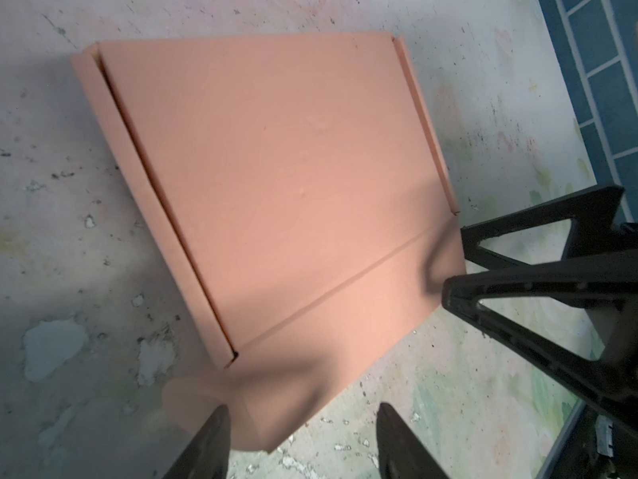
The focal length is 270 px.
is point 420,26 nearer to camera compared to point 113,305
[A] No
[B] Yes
A
